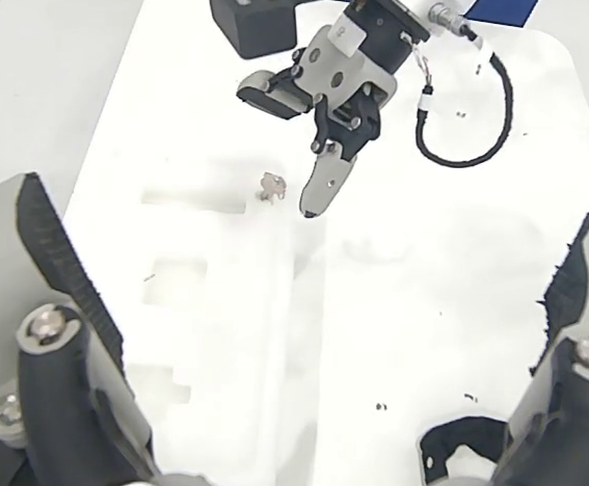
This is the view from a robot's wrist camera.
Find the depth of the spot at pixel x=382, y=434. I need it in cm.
42 cm.
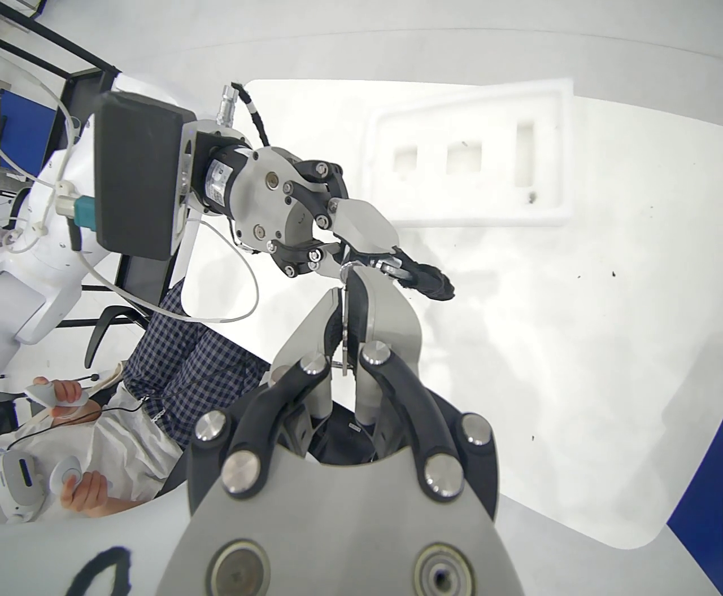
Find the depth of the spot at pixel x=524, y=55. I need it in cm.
91 cm.
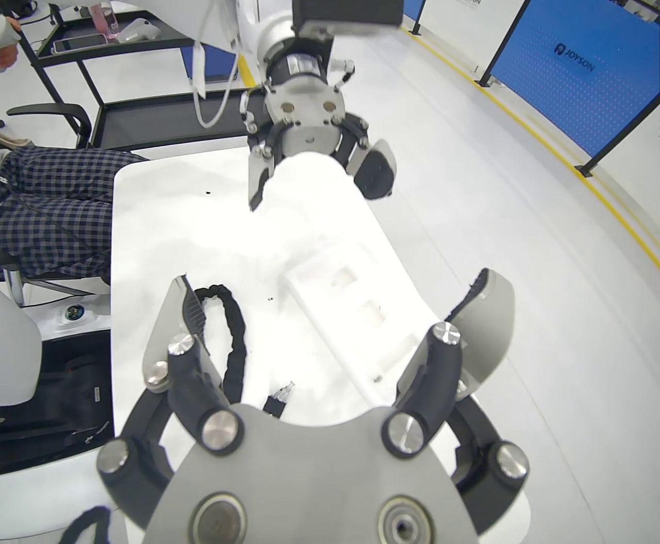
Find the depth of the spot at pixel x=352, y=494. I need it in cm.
5 cm.
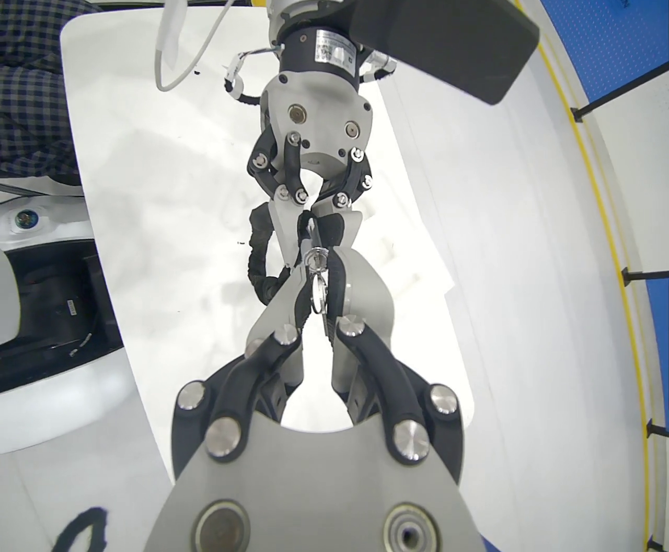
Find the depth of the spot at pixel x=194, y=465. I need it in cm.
5 cm.
